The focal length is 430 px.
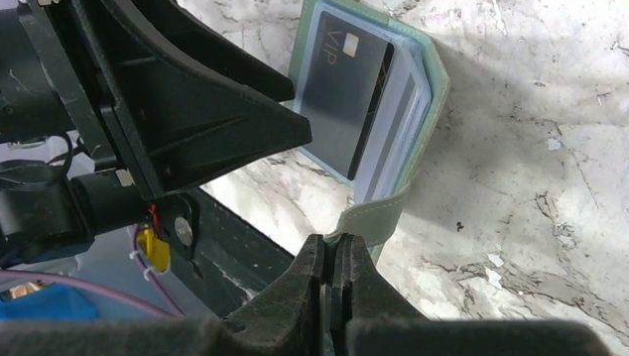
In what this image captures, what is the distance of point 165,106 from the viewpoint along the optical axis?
0.639ft

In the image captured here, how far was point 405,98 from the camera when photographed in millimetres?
210

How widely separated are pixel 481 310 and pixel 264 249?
0.190 meters

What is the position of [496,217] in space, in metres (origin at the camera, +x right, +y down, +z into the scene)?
(0.093, 0.020, 0.210)

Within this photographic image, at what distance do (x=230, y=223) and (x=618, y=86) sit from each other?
0.311m

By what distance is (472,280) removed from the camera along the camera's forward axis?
0.228 m

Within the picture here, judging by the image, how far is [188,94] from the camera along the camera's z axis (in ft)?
0.641

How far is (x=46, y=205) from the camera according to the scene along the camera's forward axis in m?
0.388

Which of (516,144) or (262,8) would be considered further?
(262,8)

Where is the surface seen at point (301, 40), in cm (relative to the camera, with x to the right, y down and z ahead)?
(-0.7, -8.2, 25.9)

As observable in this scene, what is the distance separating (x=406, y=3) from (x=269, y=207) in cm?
18.6

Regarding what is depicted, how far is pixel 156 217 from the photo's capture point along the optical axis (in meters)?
0.470

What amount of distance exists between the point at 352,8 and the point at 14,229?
32.5 cm

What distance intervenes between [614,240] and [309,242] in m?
0.138

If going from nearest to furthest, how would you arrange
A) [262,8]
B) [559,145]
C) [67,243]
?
[559,145]
[262,8]
[67,243]

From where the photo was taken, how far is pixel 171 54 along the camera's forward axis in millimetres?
182

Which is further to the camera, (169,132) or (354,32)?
(354,32)

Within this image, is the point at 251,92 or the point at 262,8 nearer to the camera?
the point at 251,92

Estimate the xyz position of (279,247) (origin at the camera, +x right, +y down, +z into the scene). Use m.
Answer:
(-0.027, 0.056, 0.347)

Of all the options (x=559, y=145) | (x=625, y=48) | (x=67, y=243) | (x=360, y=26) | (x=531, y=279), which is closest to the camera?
(x=625, y=48)

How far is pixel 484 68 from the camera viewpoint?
197mm

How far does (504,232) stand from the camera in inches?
8.23

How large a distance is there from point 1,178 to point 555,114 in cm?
41.1
